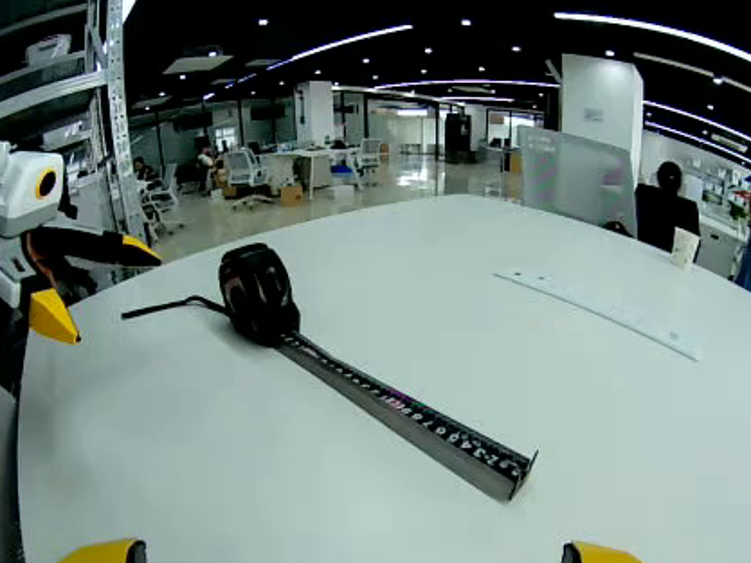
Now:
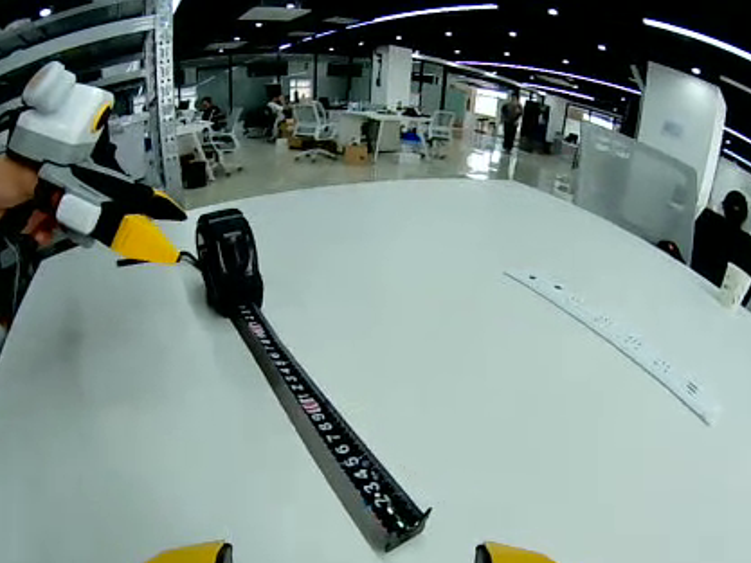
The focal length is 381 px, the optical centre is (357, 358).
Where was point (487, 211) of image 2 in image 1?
[448, 223]
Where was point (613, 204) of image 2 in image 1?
[549, 197]
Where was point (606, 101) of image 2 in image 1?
[524, 100]
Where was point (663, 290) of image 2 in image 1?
[624, 263]
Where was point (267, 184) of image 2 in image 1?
[209, 237]
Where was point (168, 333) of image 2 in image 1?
[211, 369]
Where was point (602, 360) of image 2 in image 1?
[596, 327]
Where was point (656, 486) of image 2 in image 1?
[672, 410]
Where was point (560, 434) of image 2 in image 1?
[588, 386]
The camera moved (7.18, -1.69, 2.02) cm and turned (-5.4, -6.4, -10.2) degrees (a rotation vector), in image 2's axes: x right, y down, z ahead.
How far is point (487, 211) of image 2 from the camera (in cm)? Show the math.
Same point in image 1: (448, 223)
Lens distortion: too large to triangulate
Depth by eye ≈ 57.0 cm
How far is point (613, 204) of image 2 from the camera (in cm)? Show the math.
Same point in image 1: (549, 197)
Lens distortion: too large to triangulate
Depth by eye ≈ 83.7 cm
